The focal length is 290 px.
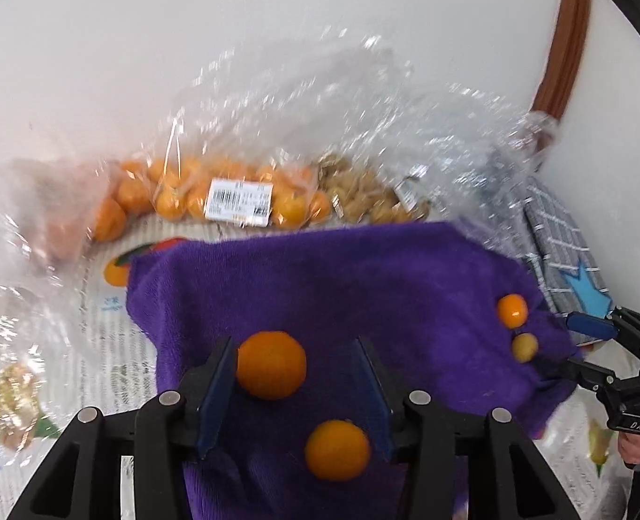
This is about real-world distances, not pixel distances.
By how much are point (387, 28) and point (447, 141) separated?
0.172 meters

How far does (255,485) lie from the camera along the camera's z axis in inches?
4.60

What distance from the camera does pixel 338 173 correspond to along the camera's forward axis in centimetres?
29.2

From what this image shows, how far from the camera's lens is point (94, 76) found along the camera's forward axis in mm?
182

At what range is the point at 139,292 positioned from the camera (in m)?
0.169

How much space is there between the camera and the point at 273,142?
0.267 m

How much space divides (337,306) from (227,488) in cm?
14.8

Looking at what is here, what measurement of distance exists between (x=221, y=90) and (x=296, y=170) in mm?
110

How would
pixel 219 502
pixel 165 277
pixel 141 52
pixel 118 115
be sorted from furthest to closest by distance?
pixel 118 115
pixel 141 52
pixel 165 277
pixel 219 502

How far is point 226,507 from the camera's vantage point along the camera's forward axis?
0.291ft

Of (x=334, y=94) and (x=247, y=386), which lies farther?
(x=334, y=94)

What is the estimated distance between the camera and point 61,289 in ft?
0.473

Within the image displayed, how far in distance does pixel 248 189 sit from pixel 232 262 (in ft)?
0.284

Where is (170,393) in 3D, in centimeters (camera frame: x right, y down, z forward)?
(-4.4, 3.9, 7.0)

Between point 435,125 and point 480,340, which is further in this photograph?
point 435,125

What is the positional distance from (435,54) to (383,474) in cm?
48.8

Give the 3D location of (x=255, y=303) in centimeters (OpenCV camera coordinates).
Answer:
(-4.4, 3.1, 19.6)

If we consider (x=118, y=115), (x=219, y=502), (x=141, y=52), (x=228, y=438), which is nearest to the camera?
(x=219, y=502)

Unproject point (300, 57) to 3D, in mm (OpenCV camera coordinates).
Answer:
(-13, -190, 222)

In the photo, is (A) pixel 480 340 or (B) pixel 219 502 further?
(A) pixel 480 340

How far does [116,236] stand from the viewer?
211mm

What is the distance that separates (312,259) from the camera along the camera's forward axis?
219 millimetres

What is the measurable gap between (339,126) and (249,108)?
0.097 metres
